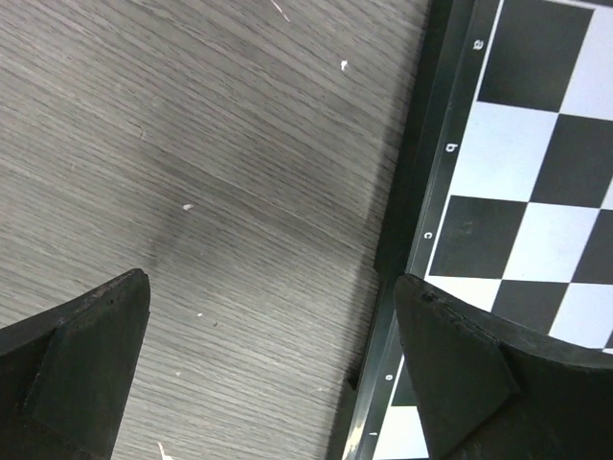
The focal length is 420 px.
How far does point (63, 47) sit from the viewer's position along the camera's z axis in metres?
0.121

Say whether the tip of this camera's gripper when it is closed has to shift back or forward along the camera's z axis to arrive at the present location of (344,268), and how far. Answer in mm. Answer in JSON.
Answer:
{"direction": "forward", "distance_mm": 21}

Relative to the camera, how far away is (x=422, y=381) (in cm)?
12.3

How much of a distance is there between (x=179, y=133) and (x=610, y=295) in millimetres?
206

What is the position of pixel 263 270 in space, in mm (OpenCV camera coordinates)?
(-17, 16, 162)

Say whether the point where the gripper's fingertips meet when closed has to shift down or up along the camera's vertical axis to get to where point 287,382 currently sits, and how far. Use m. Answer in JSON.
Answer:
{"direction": "down", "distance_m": 0.050}

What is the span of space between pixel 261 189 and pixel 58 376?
0.088 metres

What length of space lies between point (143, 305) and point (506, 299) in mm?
154

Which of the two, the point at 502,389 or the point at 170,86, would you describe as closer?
the point at 502,389

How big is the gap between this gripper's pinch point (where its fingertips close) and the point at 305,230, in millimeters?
25

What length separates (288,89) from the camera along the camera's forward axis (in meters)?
0.140

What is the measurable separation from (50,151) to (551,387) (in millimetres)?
147

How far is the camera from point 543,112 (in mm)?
159

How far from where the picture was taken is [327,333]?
180mm

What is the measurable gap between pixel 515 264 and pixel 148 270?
15.2 cm

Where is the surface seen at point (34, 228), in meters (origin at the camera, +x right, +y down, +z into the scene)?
(-0.095, -0.001, 0.137)

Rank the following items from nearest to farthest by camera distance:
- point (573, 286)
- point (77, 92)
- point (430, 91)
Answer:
point (77, 92)
point (430, 91)
point (573, 286)

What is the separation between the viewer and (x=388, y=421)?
0.202 m

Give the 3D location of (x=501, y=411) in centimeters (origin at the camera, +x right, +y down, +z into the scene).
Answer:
(3.7, 3.5, 8.2)

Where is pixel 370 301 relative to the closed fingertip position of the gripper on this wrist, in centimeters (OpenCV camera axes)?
(4.0, 1.2, 2.9)

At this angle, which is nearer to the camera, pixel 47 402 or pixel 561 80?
pixel 47 402

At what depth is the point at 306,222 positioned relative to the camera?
15.9cm

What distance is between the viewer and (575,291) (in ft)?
0.646

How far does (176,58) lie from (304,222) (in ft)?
0.236

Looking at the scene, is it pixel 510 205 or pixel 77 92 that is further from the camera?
pixel 510 205

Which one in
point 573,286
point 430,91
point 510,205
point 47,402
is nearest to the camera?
point 47,402

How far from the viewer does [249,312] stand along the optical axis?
16.8 cm
